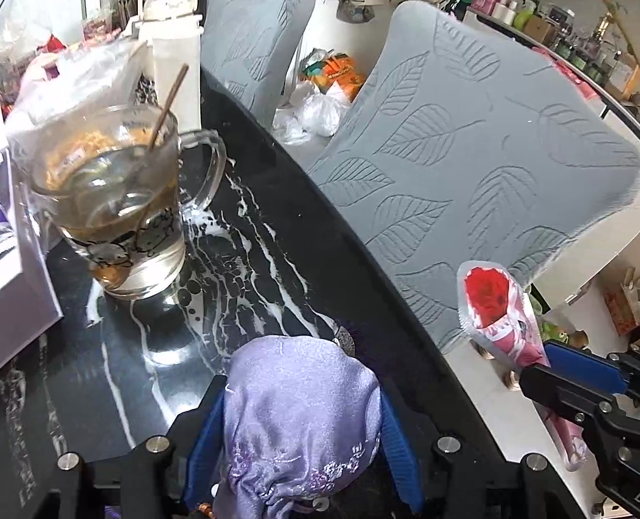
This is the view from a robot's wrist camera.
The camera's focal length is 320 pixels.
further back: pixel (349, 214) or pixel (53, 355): pixel (349, 214)
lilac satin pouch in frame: yep
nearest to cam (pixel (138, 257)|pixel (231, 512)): pixel (231, 512)
